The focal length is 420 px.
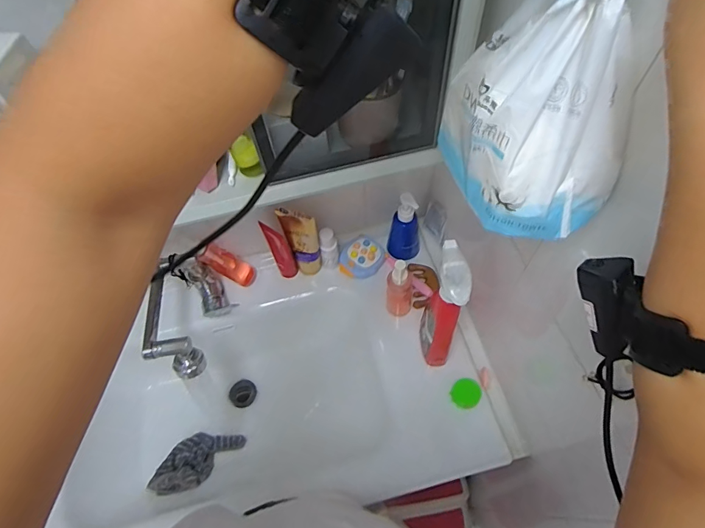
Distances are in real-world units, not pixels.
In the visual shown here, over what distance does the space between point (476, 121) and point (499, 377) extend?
22.01 inches

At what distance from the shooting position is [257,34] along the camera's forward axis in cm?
16.0

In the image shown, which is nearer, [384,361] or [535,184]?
[535,184]

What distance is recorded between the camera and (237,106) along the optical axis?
6.97 inches

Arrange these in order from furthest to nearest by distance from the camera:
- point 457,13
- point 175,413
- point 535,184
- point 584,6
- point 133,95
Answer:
point 175,413 → point 457,13 → point 535,184 → point 584,6 → point 133,95

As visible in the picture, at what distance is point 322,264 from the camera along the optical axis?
85.4 centimetres

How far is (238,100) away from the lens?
0.573ft

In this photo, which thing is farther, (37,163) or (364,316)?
(364,316)

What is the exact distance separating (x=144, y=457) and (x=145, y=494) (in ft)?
0.206

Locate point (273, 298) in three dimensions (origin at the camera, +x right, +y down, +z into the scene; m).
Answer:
(-0.163, 0.071, 0.861)

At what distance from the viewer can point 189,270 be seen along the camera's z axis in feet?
2.511

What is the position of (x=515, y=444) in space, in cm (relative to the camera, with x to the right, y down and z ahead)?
(26.8, 29.7, 68.4)

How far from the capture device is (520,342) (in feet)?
2.460

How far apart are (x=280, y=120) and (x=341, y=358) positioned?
492 mm

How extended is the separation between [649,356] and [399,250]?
0.600 meters

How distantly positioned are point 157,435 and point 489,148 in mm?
792

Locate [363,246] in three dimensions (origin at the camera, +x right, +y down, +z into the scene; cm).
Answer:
(2.2, -3.6, 85.3)

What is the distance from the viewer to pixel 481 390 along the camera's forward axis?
71.7 cm

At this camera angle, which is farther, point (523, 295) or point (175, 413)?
point (175, 413)

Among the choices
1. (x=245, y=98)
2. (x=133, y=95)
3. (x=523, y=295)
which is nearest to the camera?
(x=133, y=95)

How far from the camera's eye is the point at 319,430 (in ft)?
2.630

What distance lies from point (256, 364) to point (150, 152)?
756mm

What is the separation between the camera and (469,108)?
1.144ft
